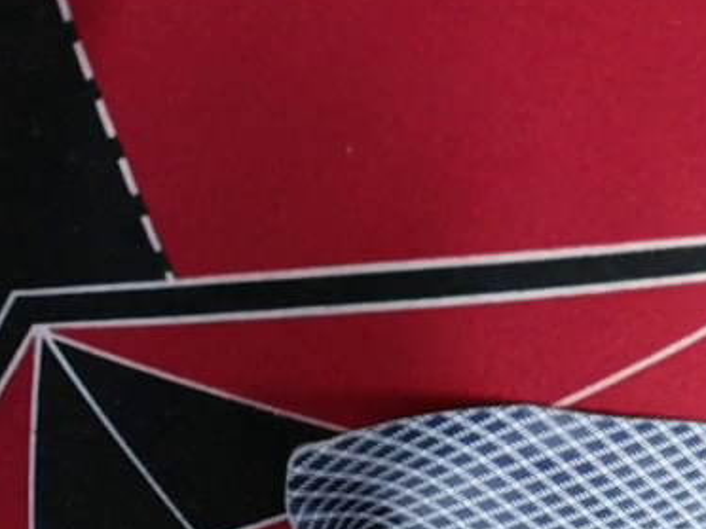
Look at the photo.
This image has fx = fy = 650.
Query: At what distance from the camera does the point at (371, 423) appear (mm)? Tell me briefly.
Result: Roughly 85 mm.
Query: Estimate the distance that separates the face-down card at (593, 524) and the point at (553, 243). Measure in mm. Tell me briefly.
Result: ~45 mm
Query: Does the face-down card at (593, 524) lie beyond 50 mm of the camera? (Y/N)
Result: Y
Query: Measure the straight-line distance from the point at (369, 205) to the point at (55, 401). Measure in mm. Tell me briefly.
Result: Estimated: 54 mm.
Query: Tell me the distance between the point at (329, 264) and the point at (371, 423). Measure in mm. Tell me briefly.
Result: Estimated: 23 mm.
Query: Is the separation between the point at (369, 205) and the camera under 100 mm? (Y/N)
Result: Y
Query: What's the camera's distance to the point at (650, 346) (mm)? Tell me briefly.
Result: Somewhere near 80 mm.
